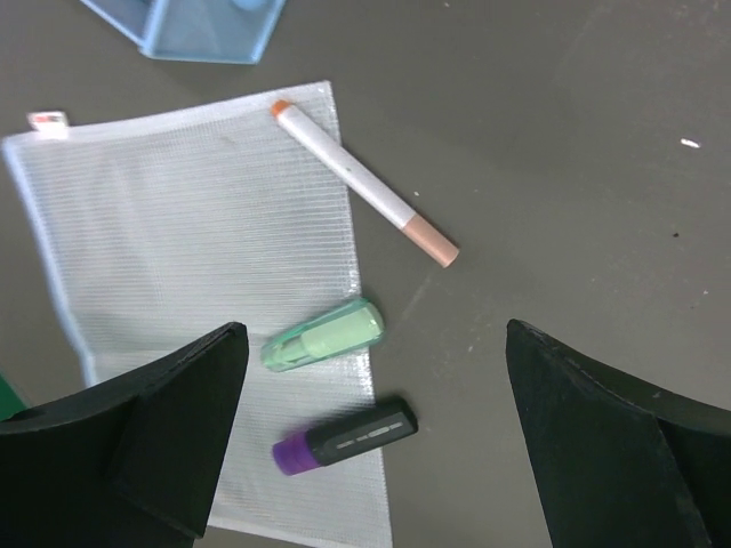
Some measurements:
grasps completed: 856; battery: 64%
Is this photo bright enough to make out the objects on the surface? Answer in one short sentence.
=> Yes, it is bright enough to make out the objects.
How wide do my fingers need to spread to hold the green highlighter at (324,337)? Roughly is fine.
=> 1 inch
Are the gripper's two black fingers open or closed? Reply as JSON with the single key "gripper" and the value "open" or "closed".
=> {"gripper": "open"}
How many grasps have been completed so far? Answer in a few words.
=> 856 grasps
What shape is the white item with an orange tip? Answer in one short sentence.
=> It is a long, thin, straight cylinder.
